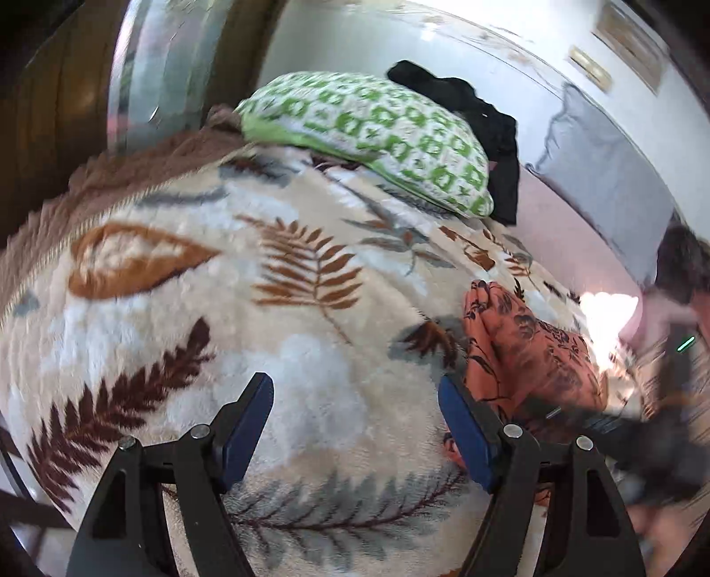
> From where the camera stands, is the spot at pixel column 310, row 492 or the green-and-white checked pillow at column 377, row 133 closer? Tell me briefly.
The spot at pixel column 310, row 492, I think.
> For this image, determine the depth of the spot at pixel column 455, row 152. Tell me briefly.
The camera is 40.4 centimeters from the spot at pixel column 455, row 152.
> Pick the farther one: the spot at pixel column 467, row 319 or the fluffy cream blanket at column 275, row 337. Tell me briefly.
It's the spot at pixel column 467, row 319.
> depth check: the spot at pixel column 434, row 400 beyond the spot at pixel column 544, row 232? (Y/N)
N
> How far is the spot at pixel column 396, row 529 from me, looking through this camera? Tell me briefly.
About 13.2 centimeters from the camera.
> How much distance separates the camera from the spot at pixel column 358, row 119? Tell me briefly.
37.8 centimeters or so.
> Now find how far the green-and-white checked pillow at column 377, row 133 is from the fluffy cream blanket at column 275, row 337. Tell me briefly.
I get 38.0 centimeters.
